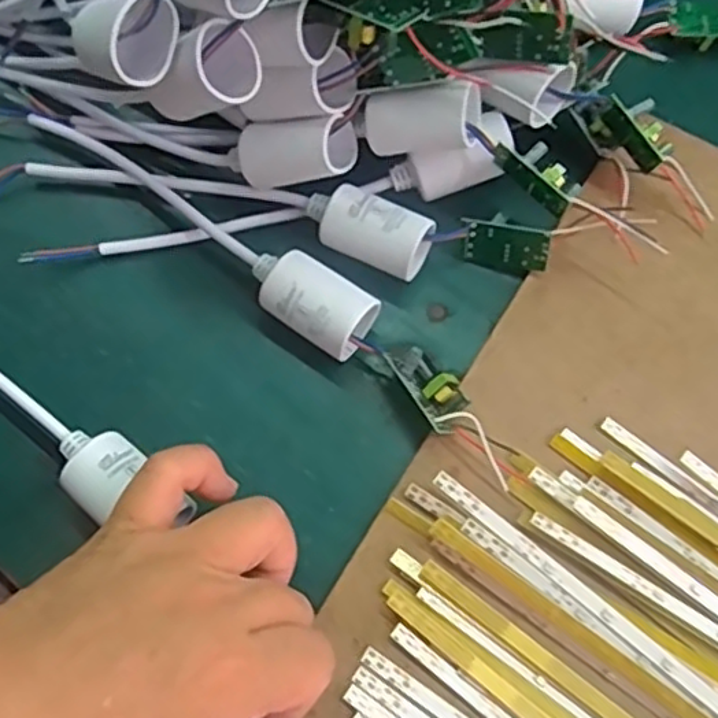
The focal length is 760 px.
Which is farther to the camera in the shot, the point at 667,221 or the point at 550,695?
the point at 667,221

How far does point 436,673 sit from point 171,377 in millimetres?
155

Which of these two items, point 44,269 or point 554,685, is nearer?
point 554,685

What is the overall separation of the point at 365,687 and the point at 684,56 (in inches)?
12.77

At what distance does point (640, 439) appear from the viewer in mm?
304

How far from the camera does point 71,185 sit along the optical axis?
352 millimetres

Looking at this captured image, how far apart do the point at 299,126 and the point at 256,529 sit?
0.522 ft

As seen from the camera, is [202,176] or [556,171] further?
[202,176]

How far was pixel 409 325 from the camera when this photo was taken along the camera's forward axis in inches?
12.82

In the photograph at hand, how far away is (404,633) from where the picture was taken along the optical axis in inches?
10.80

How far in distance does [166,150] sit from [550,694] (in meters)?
0.276

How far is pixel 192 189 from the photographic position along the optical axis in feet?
1.130

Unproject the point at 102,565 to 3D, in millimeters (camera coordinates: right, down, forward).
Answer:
(-80, 64, 239)

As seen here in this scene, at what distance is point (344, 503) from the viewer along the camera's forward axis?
0.298 metres

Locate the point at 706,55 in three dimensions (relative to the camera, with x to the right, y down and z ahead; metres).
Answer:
(0.171, -0.150, 0.377)

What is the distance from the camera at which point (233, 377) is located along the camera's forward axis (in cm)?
31.8

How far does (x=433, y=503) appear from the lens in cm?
29.0

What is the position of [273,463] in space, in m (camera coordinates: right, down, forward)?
(-0.034, 0.042, 0.305)

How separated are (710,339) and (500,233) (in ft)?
0.325

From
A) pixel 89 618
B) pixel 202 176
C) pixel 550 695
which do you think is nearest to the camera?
pixel 89 618

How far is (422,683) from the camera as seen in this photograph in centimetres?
27.1

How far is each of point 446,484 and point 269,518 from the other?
69 millimetres

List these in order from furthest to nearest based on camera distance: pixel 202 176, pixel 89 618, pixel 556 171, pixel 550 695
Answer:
pixel 202 176 > pixel 556 171 > pixel 550 695 > pixel 89 618
